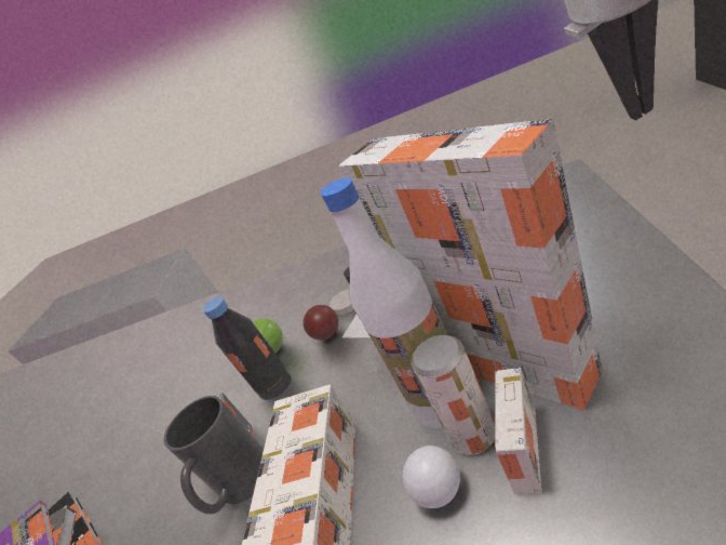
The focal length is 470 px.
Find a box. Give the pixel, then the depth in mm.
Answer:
[516,431], 407 mm

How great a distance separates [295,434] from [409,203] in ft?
0.92

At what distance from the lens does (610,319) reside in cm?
55.1

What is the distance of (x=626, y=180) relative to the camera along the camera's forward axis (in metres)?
2.26

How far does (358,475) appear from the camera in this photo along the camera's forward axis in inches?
20.98

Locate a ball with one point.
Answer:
[321, 322]

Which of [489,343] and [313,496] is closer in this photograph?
[313,496]

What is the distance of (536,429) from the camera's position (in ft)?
1.57

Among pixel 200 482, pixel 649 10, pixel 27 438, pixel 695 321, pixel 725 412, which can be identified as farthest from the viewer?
pixel 27 438

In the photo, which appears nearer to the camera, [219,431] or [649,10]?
[649,10]

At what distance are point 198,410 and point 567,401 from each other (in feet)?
1.41

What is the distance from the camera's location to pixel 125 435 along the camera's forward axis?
785 mm

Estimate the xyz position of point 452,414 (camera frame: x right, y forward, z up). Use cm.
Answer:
(8.7, 45.2, -13.9)

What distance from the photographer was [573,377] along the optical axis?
450mm

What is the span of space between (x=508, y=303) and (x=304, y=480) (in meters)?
0.26

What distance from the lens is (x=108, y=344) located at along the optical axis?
108.9 centimetres

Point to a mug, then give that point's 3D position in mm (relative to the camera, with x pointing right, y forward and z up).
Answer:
(214,452), at (-163, 532, -198)

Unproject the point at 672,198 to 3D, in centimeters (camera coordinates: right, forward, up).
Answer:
(139.6, 200.3, 33.5)

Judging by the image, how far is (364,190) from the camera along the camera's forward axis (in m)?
0.47

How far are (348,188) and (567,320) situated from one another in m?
0.23
